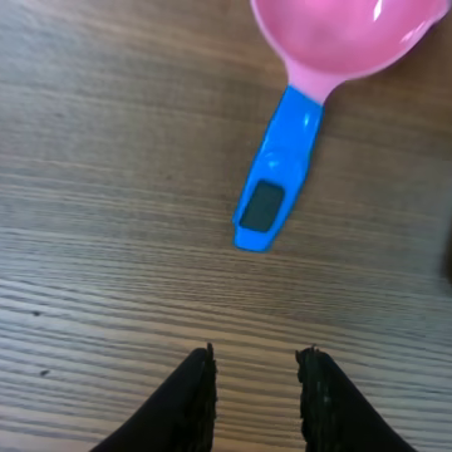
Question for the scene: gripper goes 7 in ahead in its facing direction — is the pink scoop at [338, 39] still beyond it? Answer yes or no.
no

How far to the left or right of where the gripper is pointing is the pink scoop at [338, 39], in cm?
right 3.0 cm

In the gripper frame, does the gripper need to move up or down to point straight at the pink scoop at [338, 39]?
up

